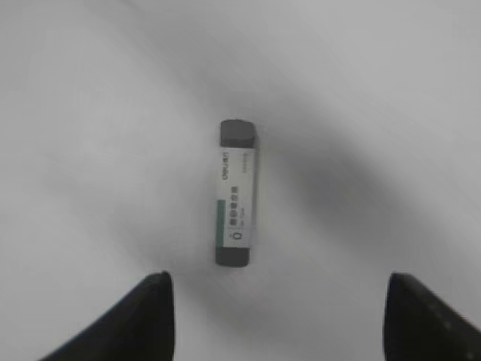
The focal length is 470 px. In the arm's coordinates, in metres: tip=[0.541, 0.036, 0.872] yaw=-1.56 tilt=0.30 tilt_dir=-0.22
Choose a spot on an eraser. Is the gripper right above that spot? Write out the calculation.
Eraser: at (239, 133)
Where the gripper would land: (259, 234)
Error right in the picture ≈ -0.010 m
Error up in the picture ≈ 0.046 m
Picture right, in the arm's axes = (cos(yaw), sin(yaw)) = (cos(-1.56), sin(-1.56)) = (0.011, -1.000)
Picture up, in the arm's axes = (-sin(yaw), cos(yaw)) = (1.000, 0.011)
Move = error right * picture right + error up * picture up = -0.010 * (0.011, -1.000) + 0.046 * (1.000, 0.011) = (0.046, 0.011) m
Target = tip + move = (0.541, 0.036) + (0.046, 0.011) = (0.587, 0.047) m
Distance to move = sqrt(0.046^2 + 0.011^2) = 0.047 m
Lined up (within 0.02 m)? 0.047 >= 0.02, so no
